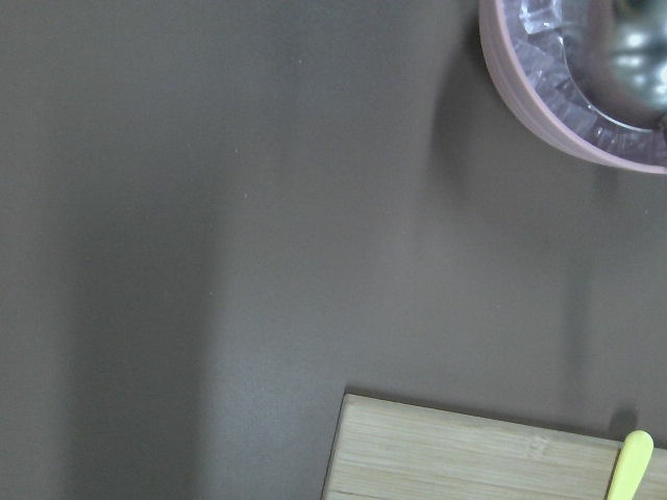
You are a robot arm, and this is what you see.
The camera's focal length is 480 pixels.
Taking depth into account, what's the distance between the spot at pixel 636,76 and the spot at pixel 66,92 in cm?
34.5cm
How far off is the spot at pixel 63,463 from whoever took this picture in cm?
33.4cm
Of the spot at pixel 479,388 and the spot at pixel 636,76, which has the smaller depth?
the spot at pixel 636,76
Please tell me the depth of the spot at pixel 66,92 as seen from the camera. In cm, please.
31.9cm
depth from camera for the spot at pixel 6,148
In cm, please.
31.7cm
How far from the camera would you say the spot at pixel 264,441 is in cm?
34.6cm
